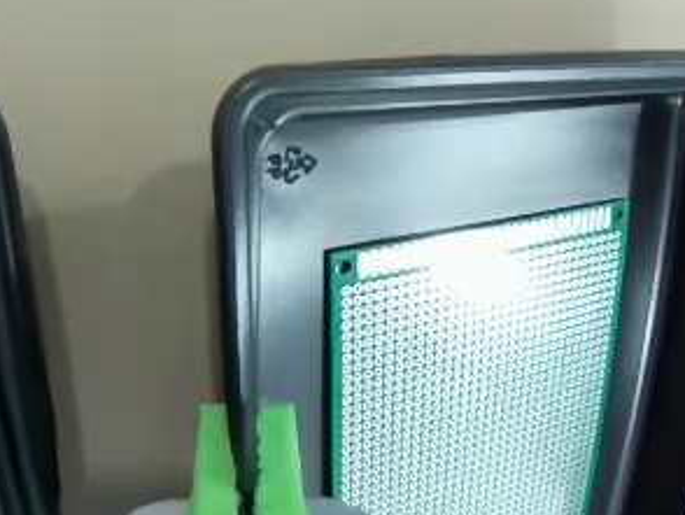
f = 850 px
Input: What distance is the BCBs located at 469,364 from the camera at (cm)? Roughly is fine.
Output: About 18 cm
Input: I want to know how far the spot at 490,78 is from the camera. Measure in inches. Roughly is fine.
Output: About 5 in
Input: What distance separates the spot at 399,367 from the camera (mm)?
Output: About 170 mm
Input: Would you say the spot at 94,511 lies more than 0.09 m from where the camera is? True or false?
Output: True
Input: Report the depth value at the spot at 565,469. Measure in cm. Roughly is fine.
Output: About 20 cm
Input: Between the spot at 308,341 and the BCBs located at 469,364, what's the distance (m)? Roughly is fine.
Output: About 0.04 m
